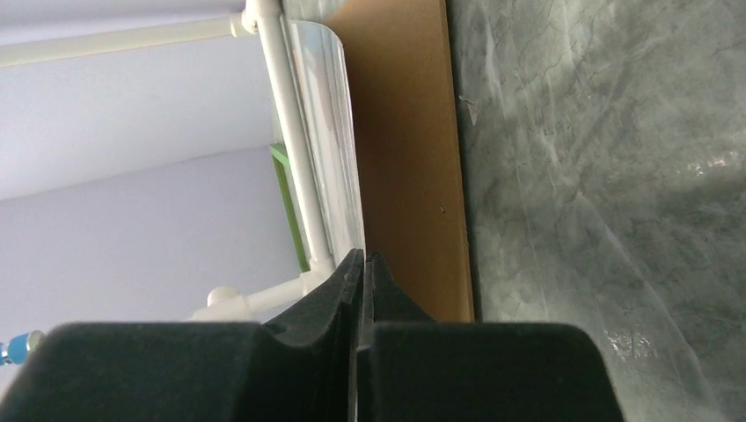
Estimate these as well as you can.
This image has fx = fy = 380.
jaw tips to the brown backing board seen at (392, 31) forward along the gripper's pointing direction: 0.06 m
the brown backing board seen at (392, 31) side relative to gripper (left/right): right
